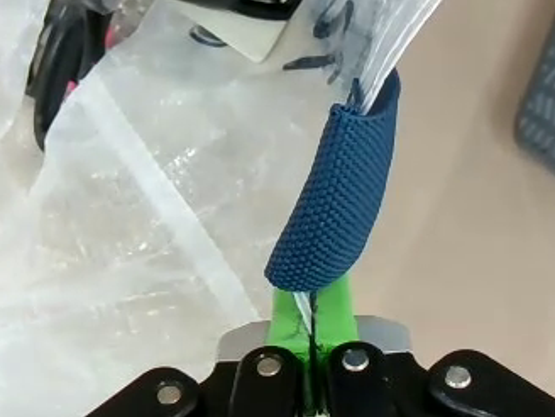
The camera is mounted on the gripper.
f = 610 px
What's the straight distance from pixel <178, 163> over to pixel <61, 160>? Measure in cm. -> 5.8 cm
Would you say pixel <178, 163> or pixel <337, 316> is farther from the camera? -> pixel <178, 163>
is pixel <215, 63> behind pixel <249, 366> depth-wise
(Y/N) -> Y
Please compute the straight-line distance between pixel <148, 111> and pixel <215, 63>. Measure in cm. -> 4.1 cm
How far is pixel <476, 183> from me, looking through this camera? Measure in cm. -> 33.9 cm
